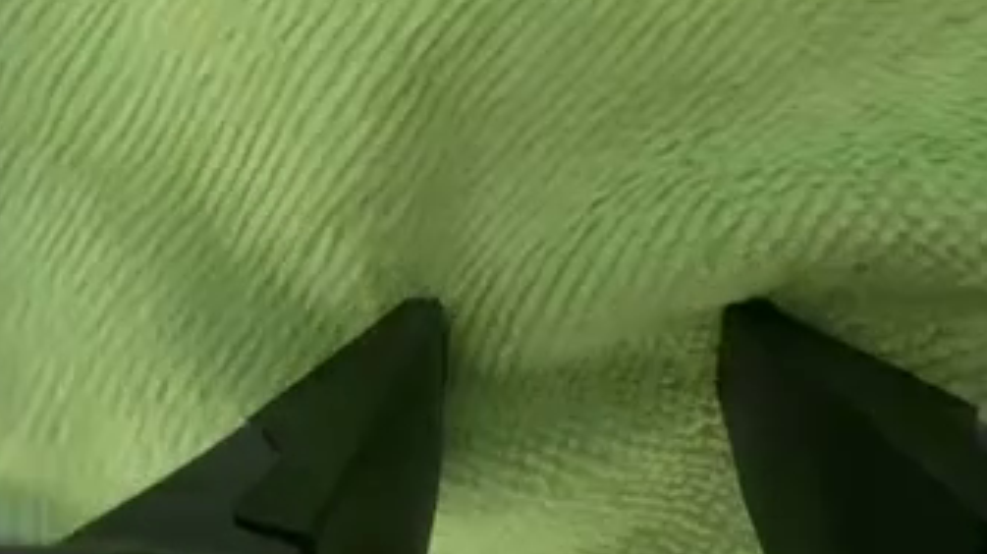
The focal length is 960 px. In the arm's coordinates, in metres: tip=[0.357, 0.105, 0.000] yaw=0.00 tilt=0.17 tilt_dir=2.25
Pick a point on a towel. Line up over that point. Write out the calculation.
Towel: pixel (578, 346)
Going straight down, the gripper lands at: (595, 335)
Gap right in the picture ≈ -0.002 m
Gap up in the picture ≈ -0.001 m
Picture right, in the arm's axes = (cos(yaw), sin(yaw)) = (cos(0.00), sin(0.00)) = (1.000, 0.000)
Picture up, in the arm's axes = (-sin(yaw), cos(yaw)) = (0.000, 1.000)
Move = gap right × picture right + gap up × picture up = -0.002 × (1.000, 0.000) + (-0.001) × (0.000, 1.000) = (-0.002, -0.001) m
Goal = tip + move = (0.357, 0.105) + (-0.002, -0.001) = (0.355, 0.104) m
Length of the move = √((-0.002)² + (-0.001)²) = 0.002 m
Already lined up (within 0.02 m)? 0.002 < 0.02, so yes
